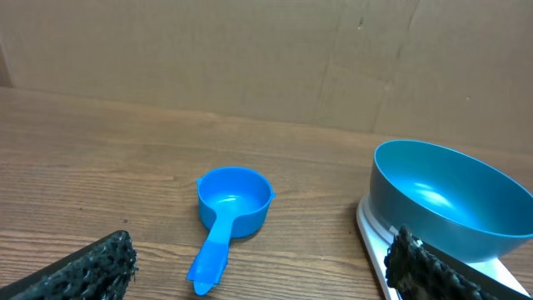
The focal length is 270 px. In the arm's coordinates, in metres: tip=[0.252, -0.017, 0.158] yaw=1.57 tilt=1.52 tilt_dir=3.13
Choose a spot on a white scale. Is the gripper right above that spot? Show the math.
White scale: at (378, 237)
Where the gripper would land: below the image
Error right in the image ~ 0.154 m
Error up in the image ~ 0.159 m
Image right, in the arm's axes = (cos(yaw), sin(yaw)) = (cos(1.57), sin(1.57)) = (0.001, 1.000)
Image up, in the arm's axes = (-sin(yaw), cos(yaw)) = (-1.000, 0.001)
Move = error right * image right + error up * image up = 0.154 * (0.001, 1.000) + 0.159 * (-1.000, 0.001) = (-0.159, 0.154) m
Goal = tip + move = (0.252, -0.017) + (-0.159, 0.154) = (0.093, 0.137) m
Length of the move = sqrt((-0.159)**2 + 0.154**2) = 0.221 m
Lined up (within 0.02 m)? 0.221 >= 0.02, so no
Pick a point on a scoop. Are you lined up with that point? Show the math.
Scoop: at (236, 192)
Where the gripper would land: below the image
Error right in the image ~ -0.018 m
Error up in the image ~ 0.220 m
Image right, in the arm's axes = (cos(yaw), sin(yaw)) = (cos(1.57), sin(1.57)) = (0.001, 1.000)
Image up, in the arm's axes = (-sin(yaw), cos(yaw)) = (-1.000, 0.001)
Move = error right * image right + error up * image up = -0.018 * (0.001, 1.000) + 0.220 * (-1.000, 0.001) = (-0.220, -0.018) m
Goal = tip + move = (0.252, -0.017) + (-0.220, -0.018) = (0.032, -0.035) m
Length of the move = sqrt((-0.220)**2 + (-0.018)**2) = 0.221 m
Lined up (within 0.02 m)? 0.221 >= 0.02, so no
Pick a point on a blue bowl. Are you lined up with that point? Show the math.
Blue bowl: at (441, 192)
Where the gripper would land: below the image
Error right in the image ~ 0.260 m
Error up in the image ~ 0.227 m
Image right, in the arm's axes = (cos(yaw), sin(yaw)) = (cos(1.57), sin(1.57)) = (0.001, 1.000)
Image up, in the arm's axes = (-sin(yaw), cos(yaw)) = (-1.000, 0.001)
Move = error right * image right + error up * image up = 0.260 * (0.001, 1.000) + 0.227 * (-1.000, 0.001) = (-0.227, 0.260) m
Goal = tip + move = (0.252, -0.017) + (-0.227, 0.260) = (0.025, 0.243) m
Length of the move = sqrt((-0.227)**2 + 0.260**2) = 0.345 m
Lined up (within 0.02 m)? 0.345 >= 0.02, so no
